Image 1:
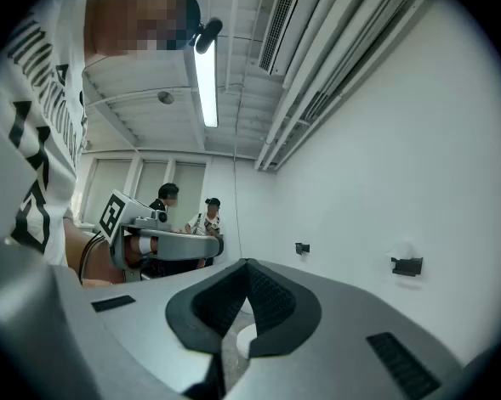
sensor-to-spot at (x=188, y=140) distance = 2.56 m
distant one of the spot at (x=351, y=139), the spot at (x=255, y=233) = The spot at (x=255, y=233)
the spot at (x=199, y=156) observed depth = 2.76 m
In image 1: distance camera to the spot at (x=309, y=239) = 1.51 m
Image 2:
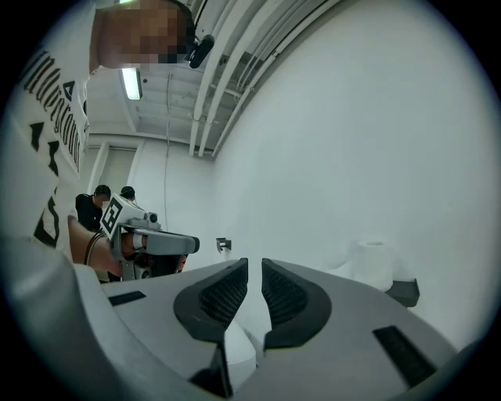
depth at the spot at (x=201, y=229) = 2.05 m
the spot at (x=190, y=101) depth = 1.37 m
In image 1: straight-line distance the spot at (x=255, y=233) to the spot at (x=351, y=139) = 2.23 m
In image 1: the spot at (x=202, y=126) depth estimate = 2.03 m
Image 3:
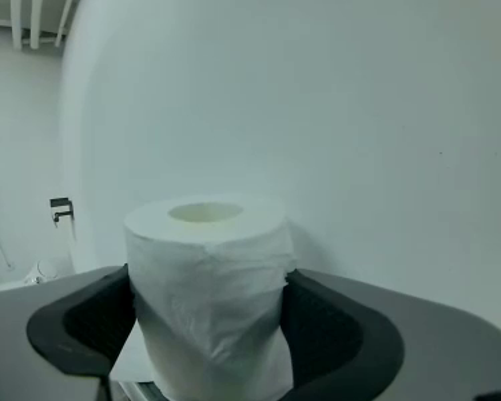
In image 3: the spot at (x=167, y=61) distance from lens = 0.19 m
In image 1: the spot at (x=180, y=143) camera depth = 2.56 m
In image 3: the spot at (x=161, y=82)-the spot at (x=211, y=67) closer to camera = The spot at (x=211, y=67)
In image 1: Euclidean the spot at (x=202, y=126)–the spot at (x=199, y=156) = 0.86 m
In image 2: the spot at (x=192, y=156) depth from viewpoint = 2.25 m
